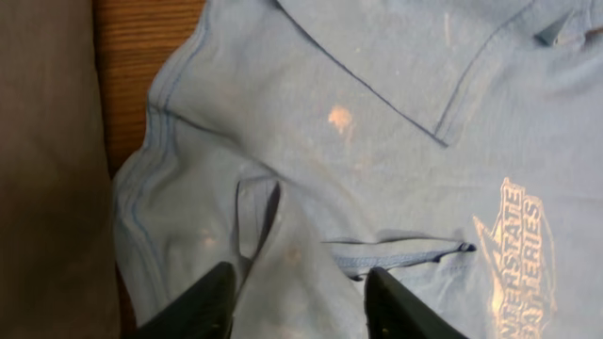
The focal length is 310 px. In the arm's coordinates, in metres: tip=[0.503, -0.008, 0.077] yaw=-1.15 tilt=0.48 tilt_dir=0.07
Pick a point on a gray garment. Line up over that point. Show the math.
Gray garment: pixel (399, 107)
Where the gripper would land: (276, 228)
Gap right in the picture ≈ 0.073 m
Gap up in the picture ≈ 0.073 m
Picture right, in the arm's axes = (cos(yaw), sin(yaw)) = (cos(-1.15), sin(-1.15)) = (0.408, -0.913)
Picture up, in the arm's axes = (-sin(yaw), cos(yaw)) = (0.913, 0.408)
Move = gap right × picture right + gap up × picture up = 0.073 × (0.408, -0.913) + 0.073 × (0.913, 0.408) = (0.096, -0.037) m
Target = tip + move = (0.503, -0.008) + (0.096, -0.037) = (0.599, -0.045) m
Distance to move = √(0.096² + (-0.037)²) = 0.103 m
Lined up before moving (within 0.02 m)? 0.103 ≥ 0.02, so no
